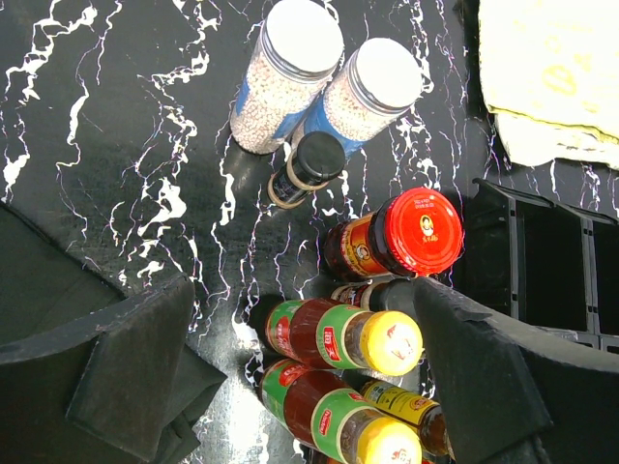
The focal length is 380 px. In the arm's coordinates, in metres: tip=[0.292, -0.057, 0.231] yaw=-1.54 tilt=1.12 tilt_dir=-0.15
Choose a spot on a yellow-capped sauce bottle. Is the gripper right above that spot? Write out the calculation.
Yellow-capped sauce bottle: pixel (422, 413)
Spot straight below the gripper: (223, 303)
Offset right in the picture ≈ 0.146 m
Offset up in the picture ≈ -0.086 m
Picture right, in the arm's axes = (cos(yaw), sin(yaw)) = (cos(-1.54), sin(-1.54)) = (0.031, -1.000)
Picture up, in the arm's axes = (-sin(yaw), cos(yaw)) = (1.000, 0.031)
Move = offset right × picture right + offset up × picture up = 0.146 × (0.031, -1.000) + (-0.086) × (1.000, 0.031) = (-0.081, -0.149) m
Goal = tip + move = (0.292, -0.057) + (-0.081, -0.149) = (0.211, -0.206) m
Distance to move = √((-0.081)² + (-0.149)²) = 0.170 m
Lined up (within 0.02 m)? 0.170 ≥ 0.02, so no
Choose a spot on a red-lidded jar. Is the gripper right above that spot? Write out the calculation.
Red-lidded jar: pixel (411, 237)
Spot straight below the gripper: (223, 303)
Offset right in the picture ≈ 0.112 m
Offset up in the picture ≈ 0.047 m
Picture right, in the arm's axes = (cos(yaw), sin(yaw)) = (cos(-1.54), sin(-1.54)) = (0.031, -1.000)
Picture up, in the arm's axes = (-sin(yaw), cos(yaw)) = (1.000, 0.031)
Move = offset right × picture right + offset up × picture up = 0.112 × (0.031, -1.000) + 0.047 × (1.000, 0.031) = (0.050, -0.111) m
Goal = tip + move = (0.292, -0.057) + (0.050, -0.111) = (0.342, -0.168) m
Distance to move = √(0.050² + (-0.111)²) = 0.122 m
Lined up (within 0.02 m)? 0.122 ≥ 0.02, so no
